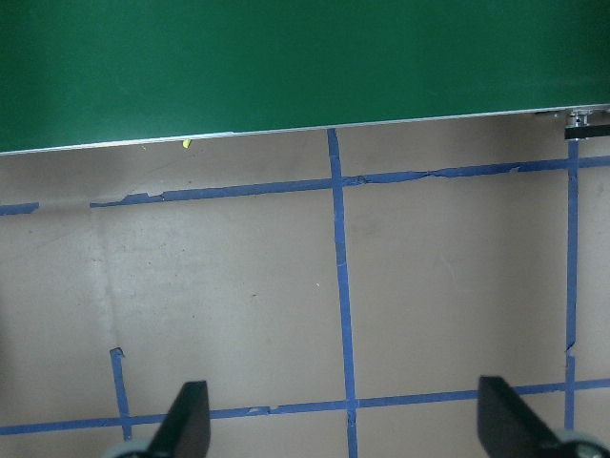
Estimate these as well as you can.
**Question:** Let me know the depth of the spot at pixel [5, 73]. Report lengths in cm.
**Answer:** It's 35.5 centimetres away.

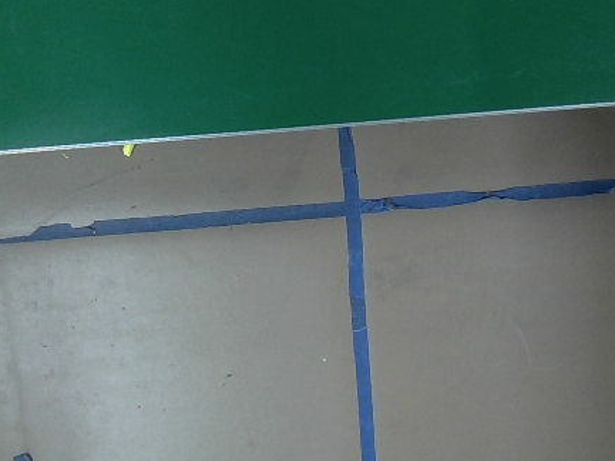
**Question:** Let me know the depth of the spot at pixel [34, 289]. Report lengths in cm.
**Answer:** It's 45.2 centimetres away.

